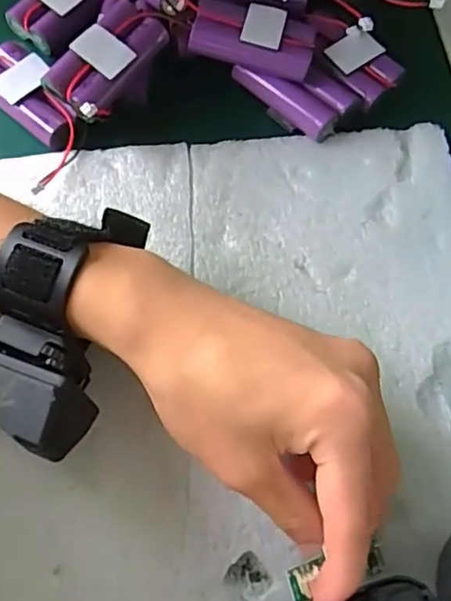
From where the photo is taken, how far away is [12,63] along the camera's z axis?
32.9 cm

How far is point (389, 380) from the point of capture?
29.6 centimetres

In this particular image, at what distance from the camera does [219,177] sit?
1.054ft

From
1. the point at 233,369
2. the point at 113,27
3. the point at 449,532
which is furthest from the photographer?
the point at 113,27

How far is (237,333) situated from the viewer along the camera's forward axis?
22.3cm

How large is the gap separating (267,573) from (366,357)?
0.360ft

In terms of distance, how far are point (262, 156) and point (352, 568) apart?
0.666ft

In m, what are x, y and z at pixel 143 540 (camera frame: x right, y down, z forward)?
(-0.035, 0.100, 0.267)

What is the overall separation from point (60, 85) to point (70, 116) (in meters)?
0.02

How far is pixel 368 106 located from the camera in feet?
1.11

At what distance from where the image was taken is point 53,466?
270 millimetres

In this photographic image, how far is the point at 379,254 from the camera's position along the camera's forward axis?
31.1 centimetres

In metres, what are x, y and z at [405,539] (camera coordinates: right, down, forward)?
(0.075, 0.099, 0.269)

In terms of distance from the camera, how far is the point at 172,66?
34.2 cm

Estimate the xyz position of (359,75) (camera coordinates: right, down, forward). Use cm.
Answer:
(7.5, -12.7, 33.9)

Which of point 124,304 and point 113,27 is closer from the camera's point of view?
point 124,304

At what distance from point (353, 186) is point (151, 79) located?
0.13 metres

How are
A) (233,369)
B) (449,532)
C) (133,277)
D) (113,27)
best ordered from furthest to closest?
(113,27) > (449,532) > (133,277) > (233,369)

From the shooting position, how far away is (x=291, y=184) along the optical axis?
0.32 m

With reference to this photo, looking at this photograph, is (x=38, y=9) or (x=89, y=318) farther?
(x=38, y=9)

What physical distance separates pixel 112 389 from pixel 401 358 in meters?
0.14

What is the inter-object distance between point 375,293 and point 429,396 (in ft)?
0.17

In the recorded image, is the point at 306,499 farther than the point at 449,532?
No
